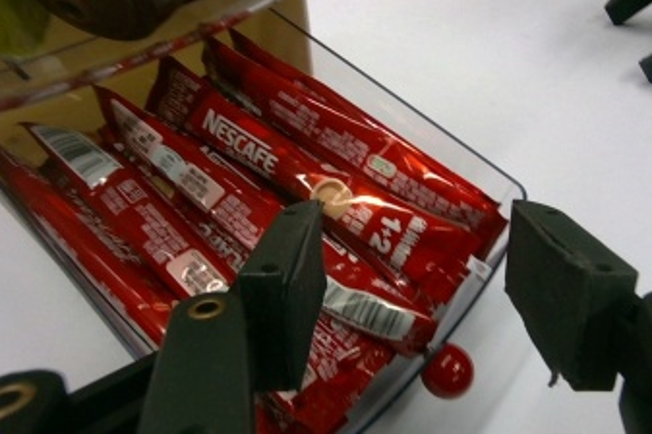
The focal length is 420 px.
How much jaw opening does the red knob at x=447, y=374 require? Best guess: 0.6 inches.
Need depth of the red Nescafe stick sachet at x=188, y=266 from the camera. I'd say 5.0 inches.
Compute the norm of the vector from the red knob at x=447, y=374 to the red Nescafe stick sachet at x=188, y=266. 3.4 inches
Please tell me the depth of the red knob at x=447, y=374 as seen from the camera. About 5.1 inches.
